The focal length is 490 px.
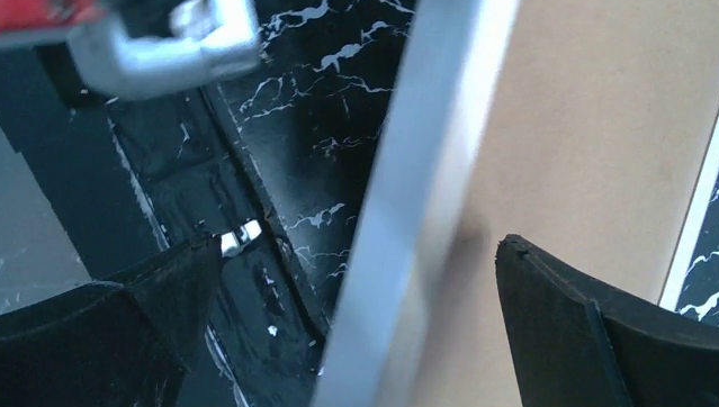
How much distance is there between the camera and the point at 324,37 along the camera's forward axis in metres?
0.326

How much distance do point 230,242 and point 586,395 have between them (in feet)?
0.951

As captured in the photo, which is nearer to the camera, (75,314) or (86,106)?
(75,314)

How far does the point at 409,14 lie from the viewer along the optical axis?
32.7 cm

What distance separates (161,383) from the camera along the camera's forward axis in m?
0.111

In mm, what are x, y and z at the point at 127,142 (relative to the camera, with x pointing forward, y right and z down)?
(329, -154, -41)

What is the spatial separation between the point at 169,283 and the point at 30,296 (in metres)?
0.287

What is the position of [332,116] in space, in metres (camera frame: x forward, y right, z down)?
(0.334, -0.018, -0.060)

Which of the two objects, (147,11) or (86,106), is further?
(86,106)

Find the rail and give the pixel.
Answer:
(431, 136)

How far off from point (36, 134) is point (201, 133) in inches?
4.07

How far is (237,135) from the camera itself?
0.335 meters

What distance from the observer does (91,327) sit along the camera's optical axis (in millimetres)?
84

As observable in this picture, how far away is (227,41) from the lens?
0.247 feet

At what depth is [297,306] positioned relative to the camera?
1.163 ft

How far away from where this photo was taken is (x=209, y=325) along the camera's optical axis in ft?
1.141

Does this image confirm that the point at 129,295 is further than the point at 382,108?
No

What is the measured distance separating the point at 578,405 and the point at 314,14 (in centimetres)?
29.5
